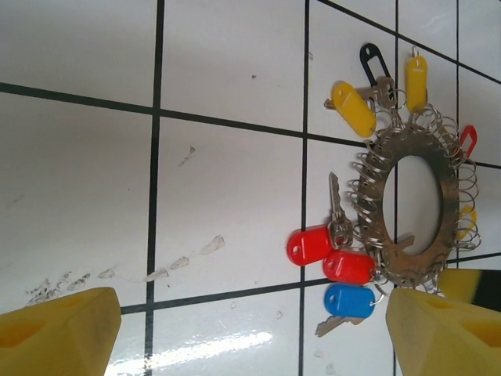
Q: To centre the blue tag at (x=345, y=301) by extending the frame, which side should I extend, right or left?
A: Right
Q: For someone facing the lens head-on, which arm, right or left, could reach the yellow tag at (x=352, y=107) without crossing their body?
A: Left
